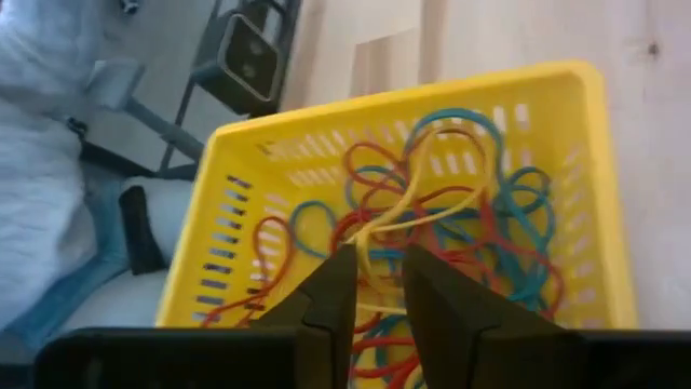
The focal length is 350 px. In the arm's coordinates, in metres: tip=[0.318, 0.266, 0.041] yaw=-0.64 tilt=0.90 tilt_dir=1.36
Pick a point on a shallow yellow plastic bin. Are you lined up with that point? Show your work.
Shallow yellow plastic bin: at (272, 165)
Where the gripper would land if it went straight down: (426, 284)
Gap right in the image ≈ -0.064 m
Gap up in the image ≈ 0.059 m
Image right, in the arm's axes = (cos(yaw), sin(yaw)) = (cos(-0.64), sin(-0.64)) = (0.802, -0.597)
Image up, in the arm's axes = (-sin(yaw), cos(yaw)) = (0.597, 0.802)
Move = gap right · image right + gap up · image up = -0.064 · (0.802, -0.597) + 0.059 · (0.597, 0.802) = (-0.016, 0.086) m
New position = tip + move = (0.318, 0.266) + (-0.016, 0.086) = (0.302, 0.352) m
Distance to move = √((-0.016)² + 0.086²) = 0.087 m
Lined up (within 0.02 m)? 0.087 ≥ 0.02, so no
